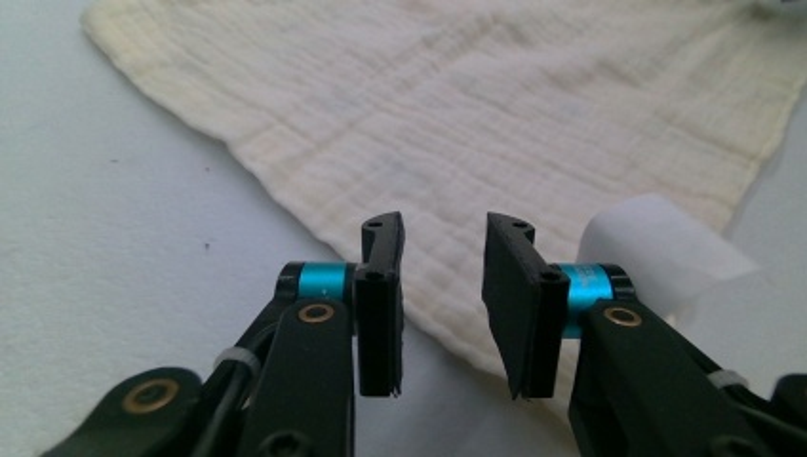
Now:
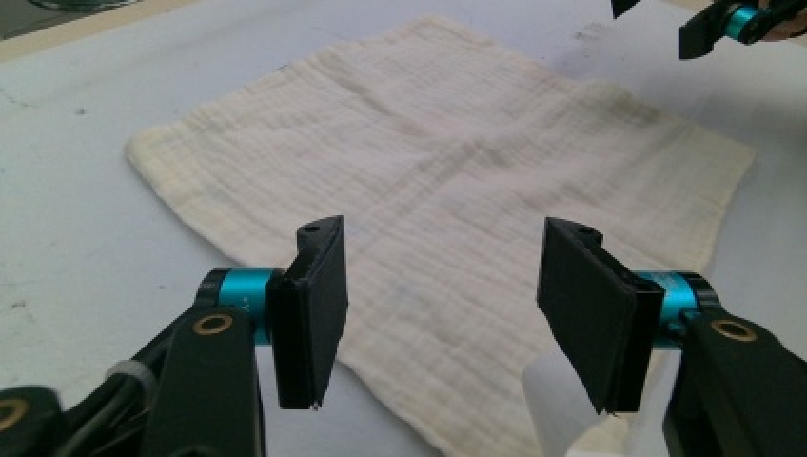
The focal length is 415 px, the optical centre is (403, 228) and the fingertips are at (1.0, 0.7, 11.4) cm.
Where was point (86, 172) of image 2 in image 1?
[35, 41]
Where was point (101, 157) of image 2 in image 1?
[55, 27]
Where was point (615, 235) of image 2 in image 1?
[661, 116]
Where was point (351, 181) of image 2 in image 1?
[342, 55]
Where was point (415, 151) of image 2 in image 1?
[421, 27]
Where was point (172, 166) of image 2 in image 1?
[135, 37]
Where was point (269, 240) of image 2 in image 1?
[243, 112]
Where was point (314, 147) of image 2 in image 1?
[302, 22]
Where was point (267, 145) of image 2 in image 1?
[246, 19]
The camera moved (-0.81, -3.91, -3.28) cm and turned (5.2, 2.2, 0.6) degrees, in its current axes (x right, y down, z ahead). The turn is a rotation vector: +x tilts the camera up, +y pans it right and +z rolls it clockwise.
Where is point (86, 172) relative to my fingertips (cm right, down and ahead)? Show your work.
Match in image 1: (35, 41)
Lens distortion: small
Corrected for the turn = (35, 41) rotated by (-5.2, -2.2, -0.6) degrees = (18, 83)
Shift in y = 83 - 172 = -89 px
Pixels from centre = 83 - 228 = -145 px
Depth = (focal length · move down - pixels from centre · move ahead) / shift = (415 · (-3.91) - (-145) · (-3.28)) / (-89) = (-1622.65 - 475.6) / (-89) = -2098.25 / (-89) = 23.6 cm
Right of the camera ≈ -18.3 cm
Down from the camera ≈ -3.2 cm
Offset = (right, down, depth) - fingertips = (-18.3, -3.2, 23.6) - (1.0, 0.7, 11.4) = (-19.3, -3.9, 12.2) cm
Between the fingers? no
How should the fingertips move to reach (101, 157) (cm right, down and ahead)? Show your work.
Match in image 1: (55, 27)
Lens distortion: small
Corrected for the turn = (55, 27) rotated by (-5.2, -2.2, -0.6) degrees = (39, 70)
Shift in y = 70 - 157 = -87 px
Pixels from centre = 70 - 228 = -158 px
Depth = (focal length · move down - pixels from centre · move ahead) / shift = (415 · (-3.91) - (-158) · (-3.28)) / (-87) = (-1622.65 - 518.24) / (-87) = -2140.89 / (-87) = 24.6 cm
Right of the camera ≈ -18.1 cm
Down from the camera ≈ -4.3 cm
Offset = (right, down, depth) - fingertips = (-18.1, -4.3, 24.6) - (1.0, 0.7, 11.4) = (-19.1, -5.0, 13.2) cm
Between the fingers? no
